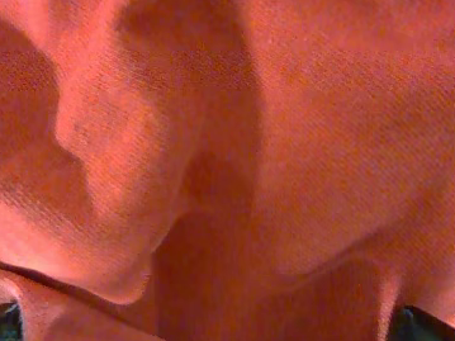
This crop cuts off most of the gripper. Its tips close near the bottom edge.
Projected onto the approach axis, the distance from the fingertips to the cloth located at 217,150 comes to 0.5 in.
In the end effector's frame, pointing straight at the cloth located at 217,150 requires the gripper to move up.
